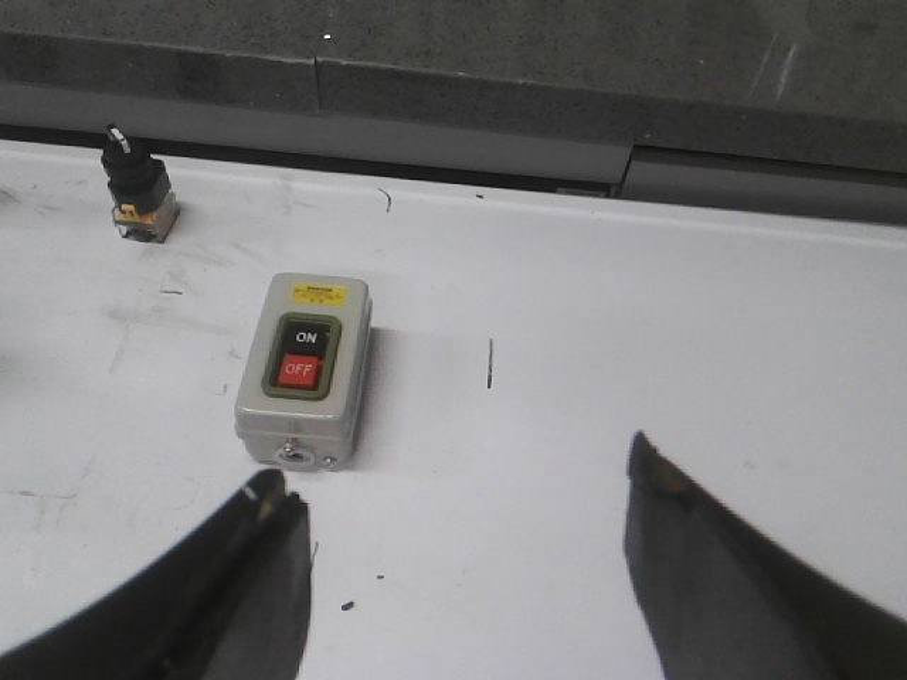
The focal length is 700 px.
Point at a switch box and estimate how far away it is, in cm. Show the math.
Position in the image: (301, 390)
Opposite edges: (247, 362), (364, 380)
Span in the image = √((364 − 247)² + (380 − 362)²) = 118 px
True span ≈ 6.1 cm
Depth = focal length × true span ÷ span in the image = 700 × 6.1 ÷ 118 = 36.2 cm
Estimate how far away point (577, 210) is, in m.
0.52
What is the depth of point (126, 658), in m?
0.07
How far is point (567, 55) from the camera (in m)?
0.48
